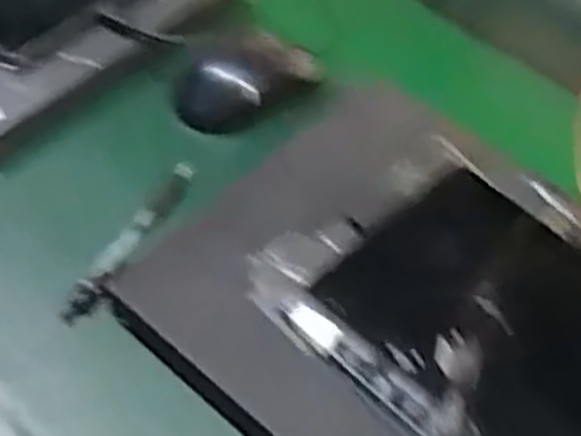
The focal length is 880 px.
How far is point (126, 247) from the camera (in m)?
0.56
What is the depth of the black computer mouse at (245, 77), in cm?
63.9
